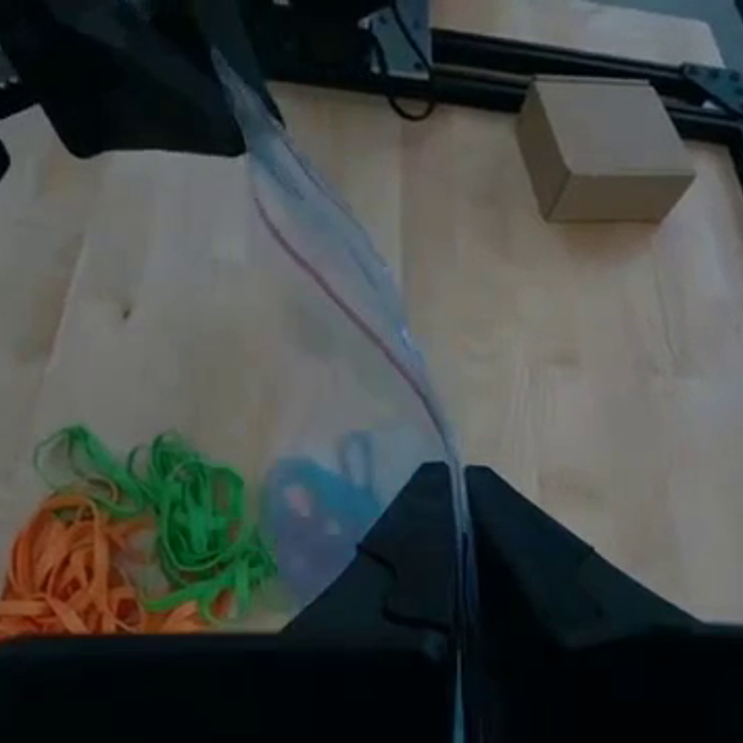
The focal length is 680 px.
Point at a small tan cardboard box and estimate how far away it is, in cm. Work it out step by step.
Position in the image: (597, 138)
Edges: (522, 149), (685, 149)
Span in pixels = 685 - 522 = 163 px
Physical span: about 12.4 cm
Distance from the camera = focal length * physical span / span in pixels = 680 * 12.4 / 163 = 51.7 cm
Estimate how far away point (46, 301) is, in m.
0.43
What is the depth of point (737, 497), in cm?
43.8
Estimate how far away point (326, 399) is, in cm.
42.5
